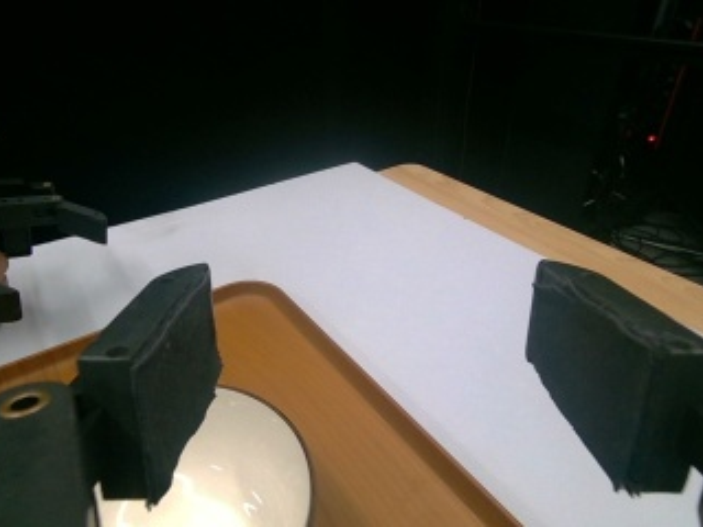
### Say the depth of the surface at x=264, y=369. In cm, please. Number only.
31.9

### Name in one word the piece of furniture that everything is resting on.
Table

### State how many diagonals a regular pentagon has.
A regular pentagon has five diagonals.

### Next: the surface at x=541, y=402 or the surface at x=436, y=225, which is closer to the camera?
surface at x=541, y=402

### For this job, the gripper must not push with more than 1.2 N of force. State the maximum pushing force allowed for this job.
1.2 N

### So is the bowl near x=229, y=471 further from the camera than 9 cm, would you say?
Yes.

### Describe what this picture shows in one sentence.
Dark gripper fingers frame a brown tray holding a round, cream-coloured dish on a white-covered table, with a dark background behind.

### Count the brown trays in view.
One tray

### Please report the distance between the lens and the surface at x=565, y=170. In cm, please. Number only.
154.9

